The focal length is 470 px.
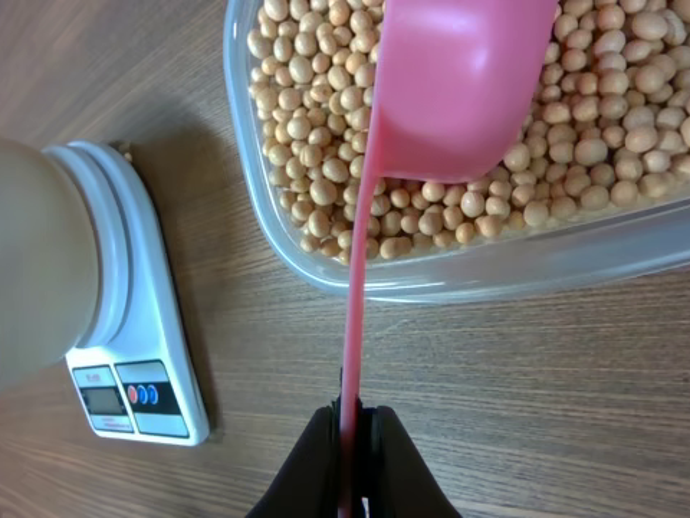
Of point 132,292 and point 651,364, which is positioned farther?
point 132,292

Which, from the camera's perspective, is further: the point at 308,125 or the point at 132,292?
the point at 132,292

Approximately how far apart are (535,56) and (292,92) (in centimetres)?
6.9

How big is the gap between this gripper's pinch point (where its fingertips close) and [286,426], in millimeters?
185

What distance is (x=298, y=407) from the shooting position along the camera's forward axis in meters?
0.258

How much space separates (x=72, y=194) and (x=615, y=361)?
0.292 m

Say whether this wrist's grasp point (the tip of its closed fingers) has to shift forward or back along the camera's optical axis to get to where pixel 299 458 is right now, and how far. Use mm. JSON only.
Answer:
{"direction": "back", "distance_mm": 25}

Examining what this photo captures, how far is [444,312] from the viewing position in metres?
0.196

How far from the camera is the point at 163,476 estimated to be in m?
0.359

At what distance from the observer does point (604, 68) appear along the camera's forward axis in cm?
11.8

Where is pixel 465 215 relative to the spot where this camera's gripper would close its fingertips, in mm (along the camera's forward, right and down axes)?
(34, 31, -47)

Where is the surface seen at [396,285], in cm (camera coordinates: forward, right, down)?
(12.5, 1.4, 0.7)

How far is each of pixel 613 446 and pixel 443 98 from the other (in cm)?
13.8

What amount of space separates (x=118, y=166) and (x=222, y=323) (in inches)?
4.82

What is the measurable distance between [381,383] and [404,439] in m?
0.148

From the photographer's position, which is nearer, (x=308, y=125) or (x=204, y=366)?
(x=308, y=125)

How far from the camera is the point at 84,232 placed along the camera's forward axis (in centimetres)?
27.7

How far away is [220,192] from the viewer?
27.5 cm

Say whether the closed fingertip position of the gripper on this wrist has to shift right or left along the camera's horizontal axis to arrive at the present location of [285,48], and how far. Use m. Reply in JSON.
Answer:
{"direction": "left", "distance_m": 0.020}

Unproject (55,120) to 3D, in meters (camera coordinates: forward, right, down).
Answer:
(0.392, -0.242, -0.116)

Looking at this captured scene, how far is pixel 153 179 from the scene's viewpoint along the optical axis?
31.5cm

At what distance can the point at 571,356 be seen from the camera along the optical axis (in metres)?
0.168

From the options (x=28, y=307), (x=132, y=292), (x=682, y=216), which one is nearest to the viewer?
(x=682, y=216)

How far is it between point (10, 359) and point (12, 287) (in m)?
0.043

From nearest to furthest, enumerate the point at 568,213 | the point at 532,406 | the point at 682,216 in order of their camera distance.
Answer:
the point at 682,216
the point at 568,213
the point at 532,406

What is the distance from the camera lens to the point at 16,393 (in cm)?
53.6

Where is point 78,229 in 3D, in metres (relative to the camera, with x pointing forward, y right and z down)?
(0.274, -0.155, -0.017)
